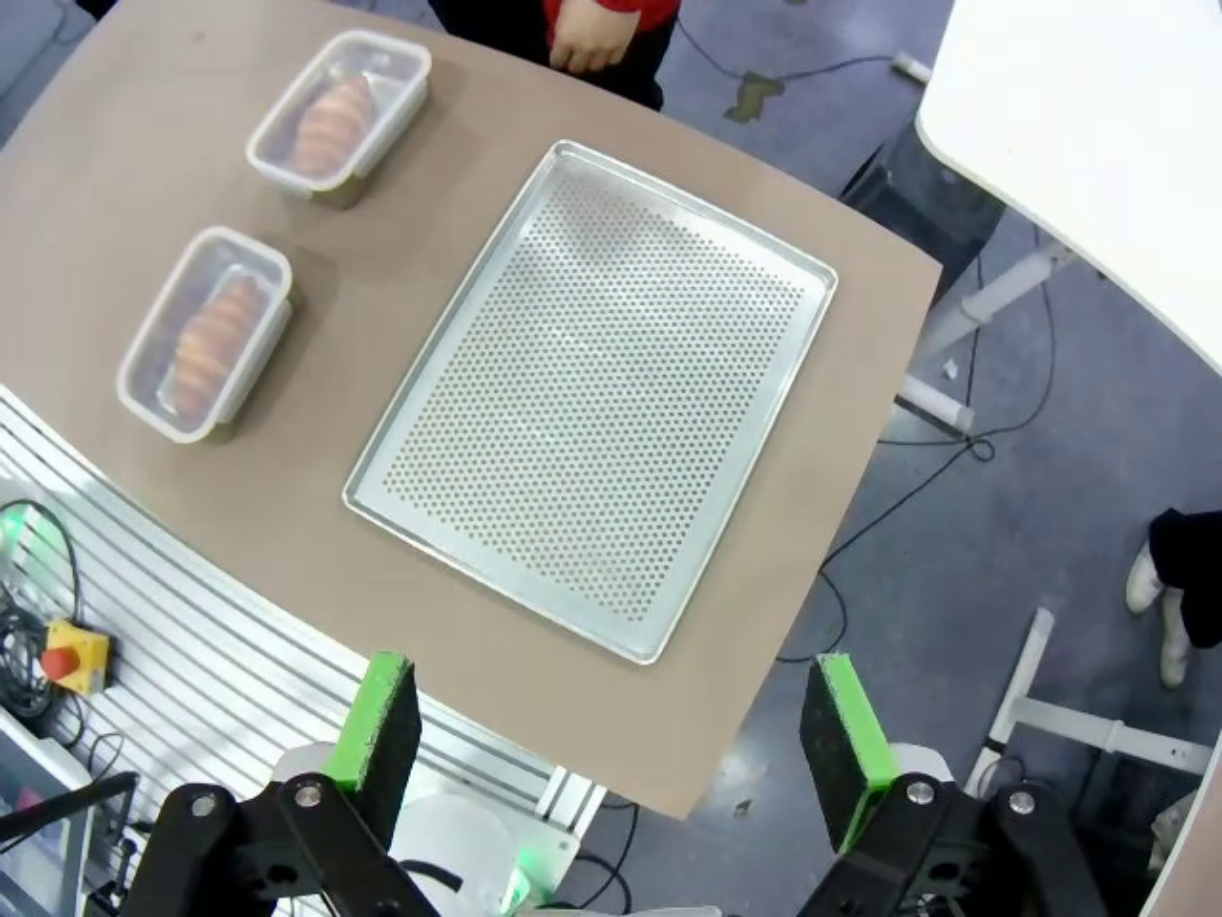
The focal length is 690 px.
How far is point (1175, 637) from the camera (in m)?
1.436
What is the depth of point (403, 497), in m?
0.588
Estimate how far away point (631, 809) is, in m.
1.405
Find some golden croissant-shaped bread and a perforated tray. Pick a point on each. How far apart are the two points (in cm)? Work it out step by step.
Golden croissant-shaped bread: at (214, 339), depth ~ 56.9 cm
Perforated tray: at (566, 444), depth ~ 60.1 cm
Offset across the image ~ 34.9 cm
Depth offset = 60.1 - 56.9 = 3.2 cm
Distance = sqrt(offset across the image**2 + depth offset**2) = sqrt(34.9**2 + 3.2**2) = 35.0 cm
